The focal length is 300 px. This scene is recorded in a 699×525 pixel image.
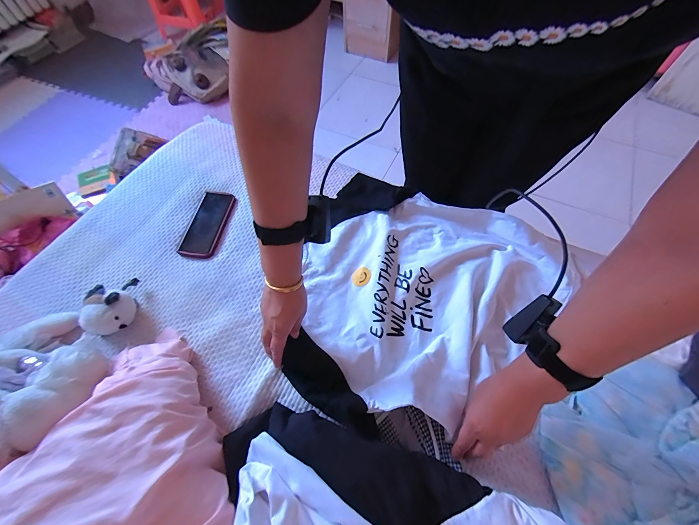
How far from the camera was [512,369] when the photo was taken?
36.8 centimetres

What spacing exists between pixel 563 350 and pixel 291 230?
337mm

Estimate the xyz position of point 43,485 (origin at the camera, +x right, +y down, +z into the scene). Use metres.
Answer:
(-0.359, 0.261, 0.347)

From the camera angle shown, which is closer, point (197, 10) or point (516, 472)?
point (516, 472)

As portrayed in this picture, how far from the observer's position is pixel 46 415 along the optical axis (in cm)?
40.4

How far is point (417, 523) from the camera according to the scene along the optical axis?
0.354 metres

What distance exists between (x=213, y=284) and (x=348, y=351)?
1.013ft

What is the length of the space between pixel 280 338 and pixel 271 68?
346 millimetres

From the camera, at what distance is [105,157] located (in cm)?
159.2

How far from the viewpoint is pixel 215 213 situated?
2.269 feet

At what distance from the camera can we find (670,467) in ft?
1.385

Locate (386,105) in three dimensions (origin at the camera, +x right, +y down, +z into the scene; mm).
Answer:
(201, -857, 1617)

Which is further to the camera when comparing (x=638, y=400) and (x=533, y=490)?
(x=638, y=400)

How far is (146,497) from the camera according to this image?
344 millimetres

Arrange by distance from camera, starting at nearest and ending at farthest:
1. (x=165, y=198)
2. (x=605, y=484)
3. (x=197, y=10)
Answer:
1. (x=605, y=484)
2. (x=165, y=198)
3. (x=197, y=10)

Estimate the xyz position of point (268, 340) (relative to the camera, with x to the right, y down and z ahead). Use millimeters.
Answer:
(-130, 126, 474)

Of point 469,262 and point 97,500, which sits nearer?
point 97,500

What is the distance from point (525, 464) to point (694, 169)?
0.439 m

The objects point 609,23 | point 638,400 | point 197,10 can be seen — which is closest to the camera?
point 609,23

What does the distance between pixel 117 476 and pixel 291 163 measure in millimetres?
430

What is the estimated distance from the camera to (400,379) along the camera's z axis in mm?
470

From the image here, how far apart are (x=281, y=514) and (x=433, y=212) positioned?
22.26 inches

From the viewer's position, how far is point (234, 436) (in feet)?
1.483
